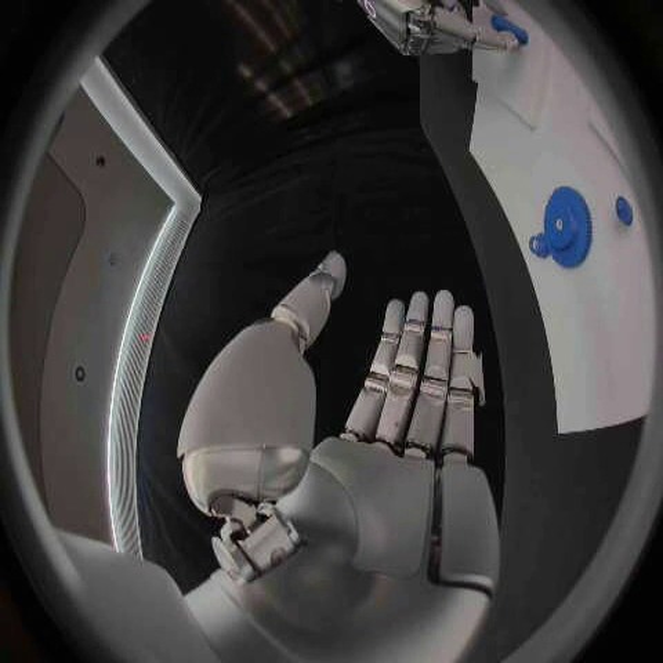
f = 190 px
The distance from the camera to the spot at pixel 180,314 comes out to 40 in.
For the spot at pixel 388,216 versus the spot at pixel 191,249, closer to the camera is the spot at pixel 388,216.
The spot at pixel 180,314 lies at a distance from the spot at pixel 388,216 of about 52 in.
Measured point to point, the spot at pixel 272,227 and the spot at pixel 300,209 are 6 in apart.
